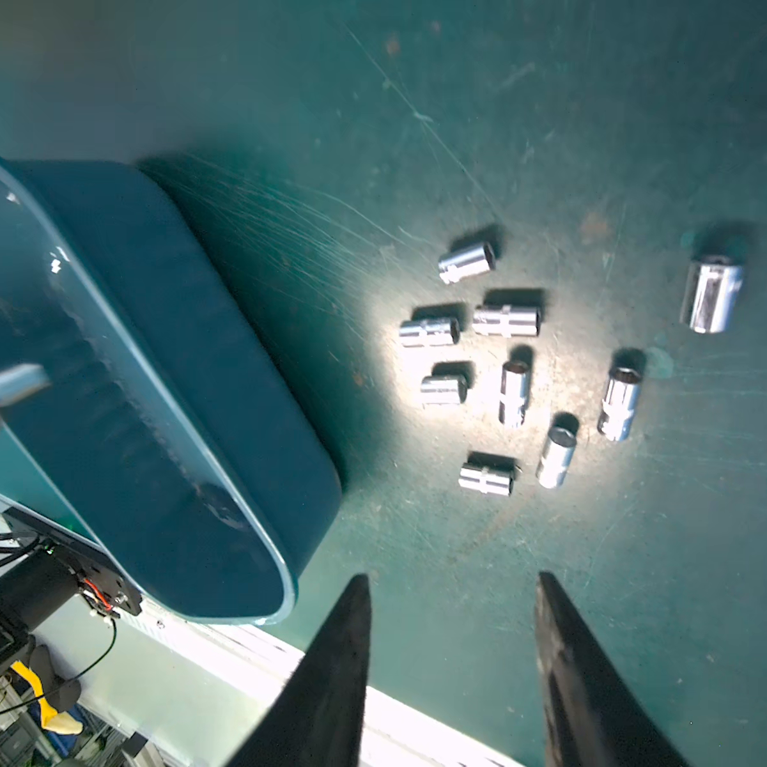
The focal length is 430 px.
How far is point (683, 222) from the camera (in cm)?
14.3
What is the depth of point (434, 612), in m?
0.281
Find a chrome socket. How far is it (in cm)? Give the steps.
Pixel: (508, 321)
Opposite edges: (472, 321), (540, 321)
Span in the image = 540 - 472 = 68 px
Real span ~ 2.7 cm
Depth = focal length * real span / span in the image = 430 * 2.7 / 68 = 17.1 cm
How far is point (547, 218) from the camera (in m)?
0.158
